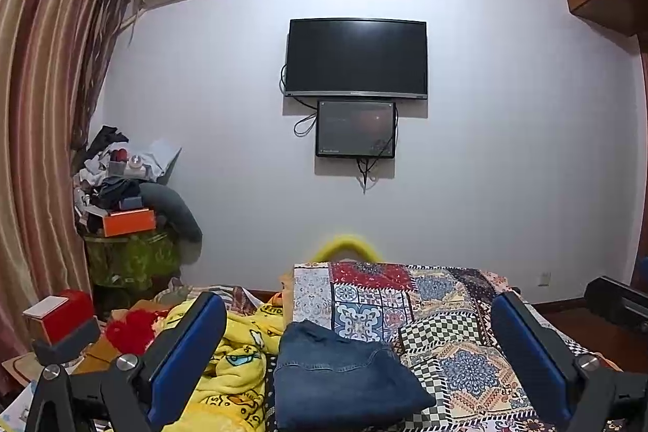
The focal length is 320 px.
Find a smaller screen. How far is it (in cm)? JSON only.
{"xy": [356, 129], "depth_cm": 150.7}
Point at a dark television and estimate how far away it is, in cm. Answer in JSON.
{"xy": [357, 59], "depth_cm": 145.8}
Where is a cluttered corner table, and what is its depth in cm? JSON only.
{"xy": [126, 203], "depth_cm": 115.6}
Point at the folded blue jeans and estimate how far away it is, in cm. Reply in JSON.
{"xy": [345, 376], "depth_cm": 46.9}
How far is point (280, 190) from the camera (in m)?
1.616
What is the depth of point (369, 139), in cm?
151.5
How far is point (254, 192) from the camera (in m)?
1.613
